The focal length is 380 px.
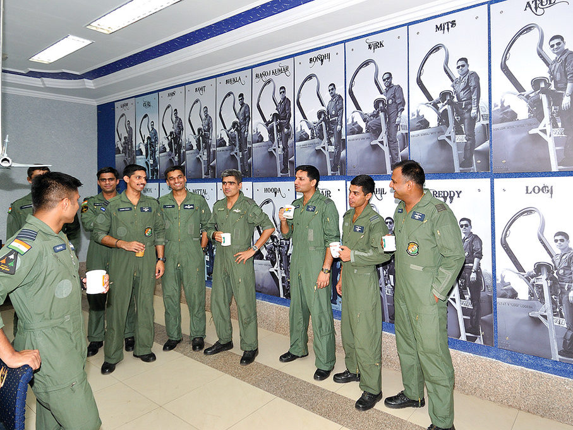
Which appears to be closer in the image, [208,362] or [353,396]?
[353,396]

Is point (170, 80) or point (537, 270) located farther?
point (170, 80)

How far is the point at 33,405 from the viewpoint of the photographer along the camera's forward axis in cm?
274

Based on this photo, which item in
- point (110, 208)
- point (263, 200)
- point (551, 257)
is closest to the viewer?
point (551, 257)

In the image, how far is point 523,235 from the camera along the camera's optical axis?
8.92ft

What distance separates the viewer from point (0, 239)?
5.44 metres

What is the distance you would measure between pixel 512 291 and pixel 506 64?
1.61 m

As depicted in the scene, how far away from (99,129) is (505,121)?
20.0 ft

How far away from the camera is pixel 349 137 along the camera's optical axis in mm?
3574

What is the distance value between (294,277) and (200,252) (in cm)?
102

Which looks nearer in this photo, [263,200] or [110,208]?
[110,208]

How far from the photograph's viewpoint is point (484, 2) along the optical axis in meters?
2.82

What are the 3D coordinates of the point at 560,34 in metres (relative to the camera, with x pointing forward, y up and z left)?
(2.55, 1.17, -1.78)

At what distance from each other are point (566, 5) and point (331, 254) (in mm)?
2234

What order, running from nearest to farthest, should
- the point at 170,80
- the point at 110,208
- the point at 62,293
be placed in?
the point at 62,293 → the point at 110,208 → the point at 170,80

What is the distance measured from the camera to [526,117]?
106 inches

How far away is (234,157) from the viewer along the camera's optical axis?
181 inches

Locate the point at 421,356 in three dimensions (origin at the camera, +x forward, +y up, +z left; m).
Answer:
(2.45, -0.90, -0.86)

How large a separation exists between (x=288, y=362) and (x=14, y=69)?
5.19m

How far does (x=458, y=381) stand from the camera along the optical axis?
9.82 ft

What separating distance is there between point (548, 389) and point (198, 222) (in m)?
3.06

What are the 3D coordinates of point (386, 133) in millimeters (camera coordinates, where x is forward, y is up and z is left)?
(3336, 708, -861)

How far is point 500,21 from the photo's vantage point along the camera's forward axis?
9.05 ft
